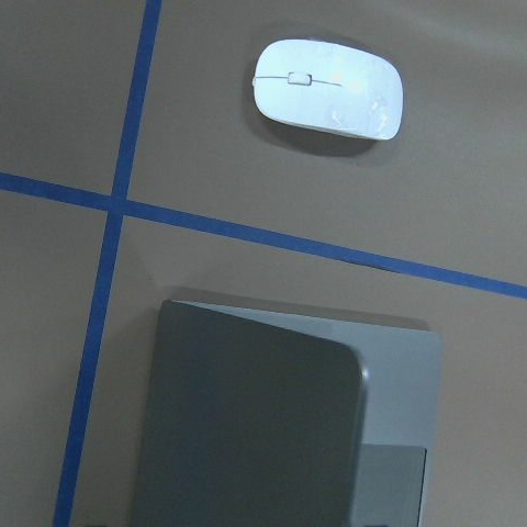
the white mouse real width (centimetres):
5.9
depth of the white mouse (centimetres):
33.3
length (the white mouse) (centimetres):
10.6
